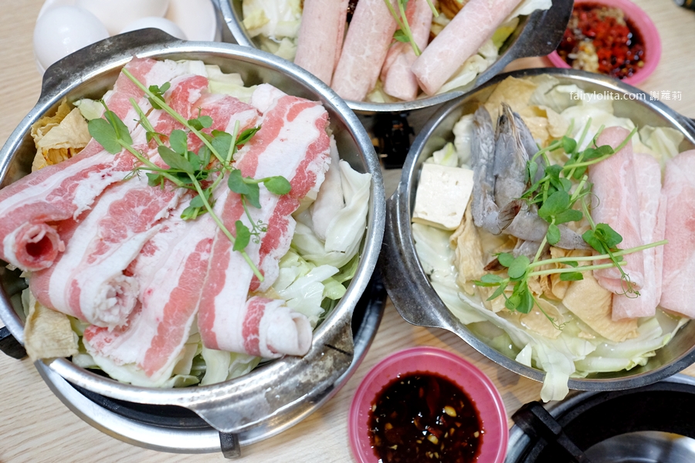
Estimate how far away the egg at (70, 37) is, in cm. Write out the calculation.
Opposite edges: (36, 60), (102, 23)
Physical span ≈ 4.8 cm
Apparent span = √((102 - 36)² + (60 - 23)²) = 76 px
Focal length ≈ 680 px
Distance from the camera = focal length × physical span / apparent span = 680 × 4.8 / 76 = 42.9 cm
